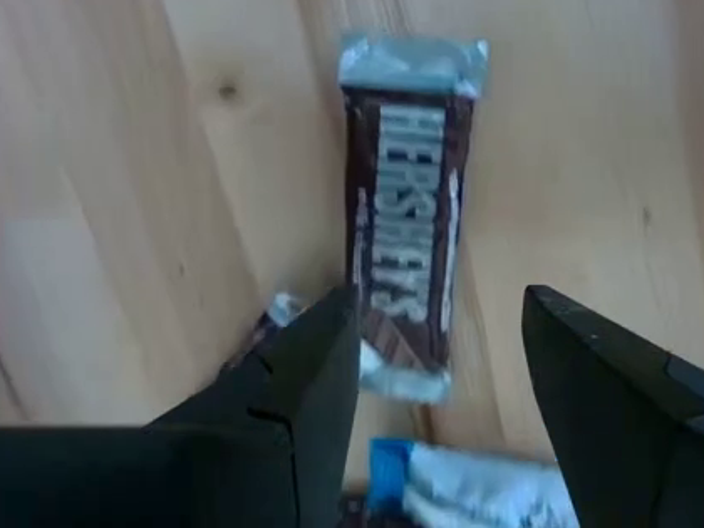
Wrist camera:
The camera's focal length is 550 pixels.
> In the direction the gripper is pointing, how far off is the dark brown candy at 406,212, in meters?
Roughly 0.020 m ahead of the tips.
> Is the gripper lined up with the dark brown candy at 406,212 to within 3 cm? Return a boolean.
true
